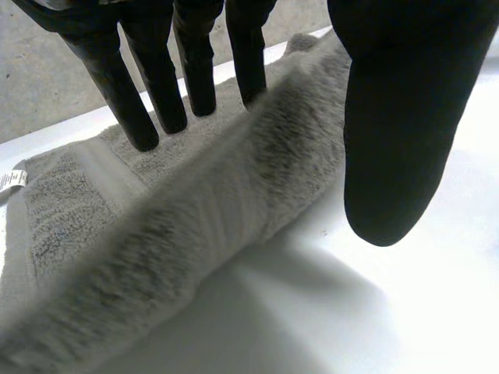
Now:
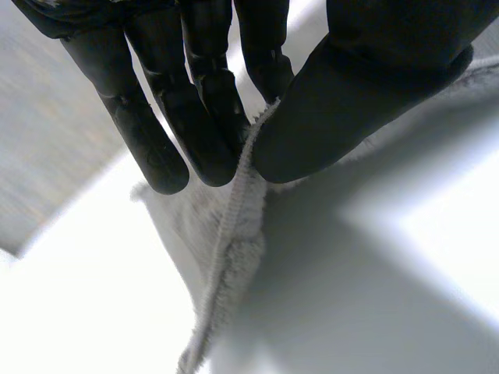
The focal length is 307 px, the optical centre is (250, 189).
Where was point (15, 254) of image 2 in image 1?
out of view
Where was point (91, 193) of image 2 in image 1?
out of view
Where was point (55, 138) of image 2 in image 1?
out of view
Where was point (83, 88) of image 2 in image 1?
out of view
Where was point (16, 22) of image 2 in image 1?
out of view
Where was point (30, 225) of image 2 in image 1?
out of view
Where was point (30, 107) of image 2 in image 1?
out of view
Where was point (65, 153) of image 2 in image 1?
out of view
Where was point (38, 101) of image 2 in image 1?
out of view
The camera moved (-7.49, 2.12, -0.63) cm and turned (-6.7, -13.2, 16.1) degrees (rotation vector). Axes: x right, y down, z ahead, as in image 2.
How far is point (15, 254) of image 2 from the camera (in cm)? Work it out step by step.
In image 1: out of view, so can't triangulate
Depth by eye ≈ 59.5 cm
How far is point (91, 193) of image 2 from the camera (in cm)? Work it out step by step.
In image 1: out of view, so can't triangulate
Depth by eye ≈ 62.1 cm
